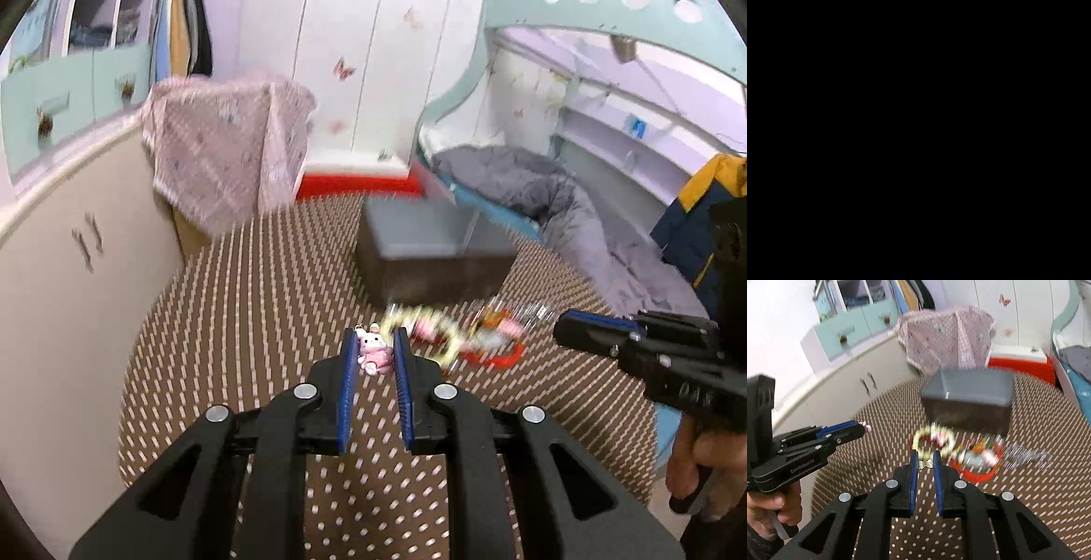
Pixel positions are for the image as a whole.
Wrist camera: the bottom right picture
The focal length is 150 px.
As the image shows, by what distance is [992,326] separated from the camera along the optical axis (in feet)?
3.75

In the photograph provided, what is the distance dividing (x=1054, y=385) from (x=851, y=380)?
1631 millimetres

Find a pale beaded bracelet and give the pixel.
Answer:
(934, 442)

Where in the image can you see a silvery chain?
[1027, 456]

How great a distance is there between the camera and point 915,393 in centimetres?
37.9

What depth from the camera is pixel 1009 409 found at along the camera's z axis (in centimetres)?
17.5

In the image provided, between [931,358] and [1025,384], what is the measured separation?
88.0 centimetres

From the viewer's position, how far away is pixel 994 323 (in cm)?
116.4

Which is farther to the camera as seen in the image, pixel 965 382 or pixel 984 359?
pixel 984 359

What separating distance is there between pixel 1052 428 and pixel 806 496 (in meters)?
0.97

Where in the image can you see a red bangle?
(977, 473)

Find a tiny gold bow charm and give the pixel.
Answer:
(926, 464)

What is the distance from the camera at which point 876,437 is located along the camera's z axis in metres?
0.30

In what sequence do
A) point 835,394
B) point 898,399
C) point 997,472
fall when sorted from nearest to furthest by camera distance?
point 997,472, point 898,399, point 835,394

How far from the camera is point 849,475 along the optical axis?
23.9 cm

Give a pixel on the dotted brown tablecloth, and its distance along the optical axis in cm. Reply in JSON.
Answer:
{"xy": [1036, 503], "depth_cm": 12.3}

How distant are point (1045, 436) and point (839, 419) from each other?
0.87 metres

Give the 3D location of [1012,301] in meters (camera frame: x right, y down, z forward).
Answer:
(0.881, -1.127, 0.913)

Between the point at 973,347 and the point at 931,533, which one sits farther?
the point at 973,347

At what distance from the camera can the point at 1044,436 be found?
7.20 inches

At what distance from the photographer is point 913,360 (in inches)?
44.57

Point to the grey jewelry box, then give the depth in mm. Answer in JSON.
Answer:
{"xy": [968, 401], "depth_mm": 199}

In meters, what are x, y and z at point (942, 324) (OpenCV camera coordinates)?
(0.150, -0.617, 0.848)
